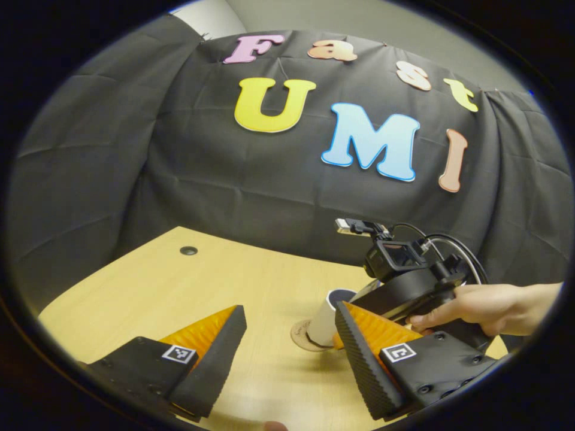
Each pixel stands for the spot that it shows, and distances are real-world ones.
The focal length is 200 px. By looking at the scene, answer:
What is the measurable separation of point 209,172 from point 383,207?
2.586 feet

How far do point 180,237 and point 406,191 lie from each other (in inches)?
36.75

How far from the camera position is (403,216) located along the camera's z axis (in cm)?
73.4

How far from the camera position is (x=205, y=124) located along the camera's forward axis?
0.76 m

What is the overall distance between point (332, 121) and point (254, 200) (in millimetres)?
528

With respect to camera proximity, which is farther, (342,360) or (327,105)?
(327,105)

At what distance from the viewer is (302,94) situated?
2.355ft

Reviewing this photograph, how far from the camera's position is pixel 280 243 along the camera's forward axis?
85.1cm

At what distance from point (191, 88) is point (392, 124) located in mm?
1045

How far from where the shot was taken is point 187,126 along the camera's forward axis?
76.8 centimetres

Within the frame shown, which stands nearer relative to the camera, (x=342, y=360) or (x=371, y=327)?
(x=371, y=327)

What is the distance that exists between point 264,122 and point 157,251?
0.72 m

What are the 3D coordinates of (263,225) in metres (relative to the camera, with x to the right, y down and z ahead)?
(-0.105, 0.049, 0.841)

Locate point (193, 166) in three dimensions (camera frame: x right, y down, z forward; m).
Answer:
(-0.442, -0.263, 0.801)

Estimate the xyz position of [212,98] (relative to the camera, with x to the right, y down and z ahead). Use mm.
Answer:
(-376, -664, 732)

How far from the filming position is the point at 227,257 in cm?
57.5

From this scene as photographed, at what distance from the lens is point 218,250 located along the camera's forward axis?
1.976 ft

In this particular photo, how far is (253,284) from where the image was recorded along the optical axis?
0.46 meters

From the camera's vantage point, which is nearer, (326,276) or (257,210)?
(326,276)

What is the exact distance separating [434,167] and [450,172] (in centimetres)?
10.0

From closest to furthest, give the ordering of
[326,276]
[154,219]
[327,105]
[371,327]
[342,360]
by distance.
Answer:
[371,327], [342,360], [326,276], [327,105], [154,219]

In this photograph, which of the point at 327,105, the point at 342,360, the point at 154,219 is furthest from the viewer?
the point at 154,219

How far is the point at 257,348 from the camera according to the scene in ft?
0.83
